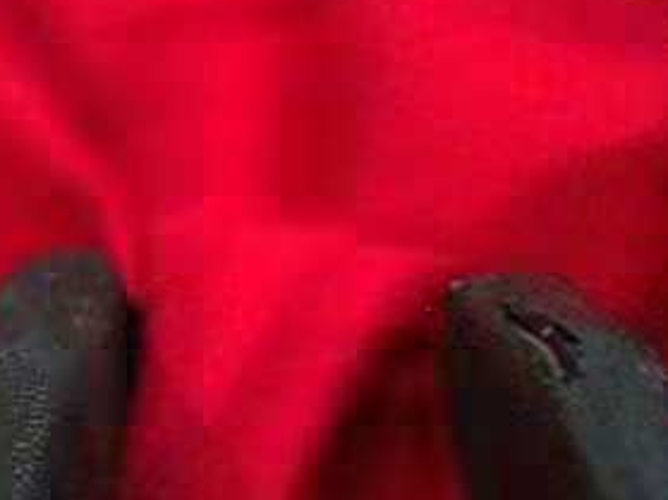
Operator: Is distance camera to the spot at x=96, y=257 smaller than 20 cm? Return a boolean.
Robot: true
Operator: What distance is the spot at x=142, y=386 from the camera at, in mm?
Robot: around 89 mm
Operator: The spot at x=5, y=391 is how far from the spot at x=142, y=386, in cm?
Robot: around 2.2 cm
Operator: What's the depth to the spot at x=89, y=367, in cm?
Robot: around 7.5 cm
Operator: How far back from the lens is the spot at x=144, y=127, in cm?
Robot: around 11.1 cm
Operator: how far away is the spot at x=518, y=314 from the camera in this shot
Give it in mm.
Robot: around 84 mm
